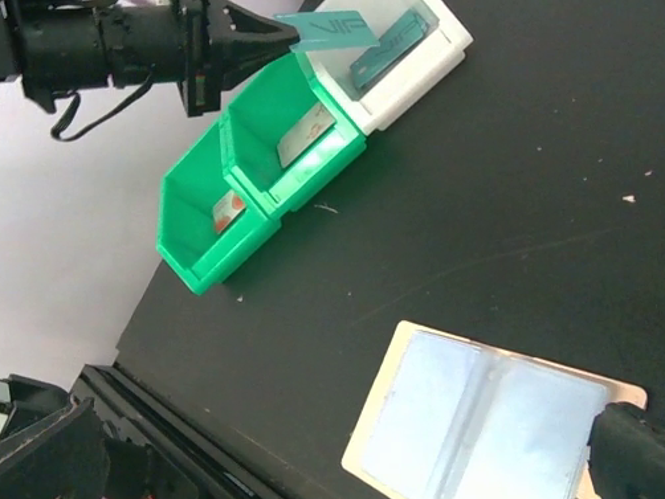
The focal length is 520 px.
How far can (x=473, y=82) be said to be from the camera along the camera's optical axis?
0.44m

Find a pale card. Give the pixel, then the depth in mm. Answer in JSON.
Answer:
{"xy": [301, 135], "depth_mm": 602}

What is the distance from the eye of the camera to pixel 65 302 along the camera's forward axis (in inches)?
27.92

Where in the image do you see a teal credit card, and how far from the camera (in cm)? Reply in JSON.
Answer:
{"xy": [326, 31], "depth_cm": 45.6}

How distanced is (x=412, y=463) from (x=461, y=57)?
0.34 metres

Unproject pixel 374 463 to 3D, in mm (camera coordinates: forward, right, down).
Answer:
(320, 26, 133)

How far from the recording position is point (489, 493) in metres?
0.26

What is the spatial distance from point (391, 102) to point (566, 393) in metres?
0.29

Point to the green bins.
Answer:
(199, 245)

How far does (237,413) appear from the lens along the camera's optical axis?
0.45 m

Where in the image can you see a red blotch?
(221,223)

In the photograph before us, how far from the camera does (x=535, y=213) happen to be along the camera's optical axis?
333 mm

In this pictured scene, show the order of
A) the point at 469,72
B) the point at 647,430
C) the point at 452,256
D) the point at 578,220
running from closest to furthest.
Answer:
the point at 647,430 → the point at 578,220 → the point at 452,256 → the point at 469,72

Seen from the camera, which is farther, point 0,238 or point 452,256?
point 0,238

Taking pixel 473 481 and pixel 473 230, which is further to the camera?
pixel 473 230

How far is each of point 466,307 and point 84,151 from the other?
596 millimetres

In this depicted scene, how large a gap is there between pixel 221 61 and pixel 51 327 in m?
0.50

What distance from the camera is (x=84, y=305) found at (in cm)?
72.4

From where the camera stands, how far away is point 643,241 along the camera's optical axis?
0.28 meters

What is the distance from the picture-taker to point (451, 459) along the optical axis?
284 mm

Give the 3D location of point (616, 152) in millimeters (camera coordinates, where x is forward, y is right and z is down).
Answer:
(313, 173, -59)
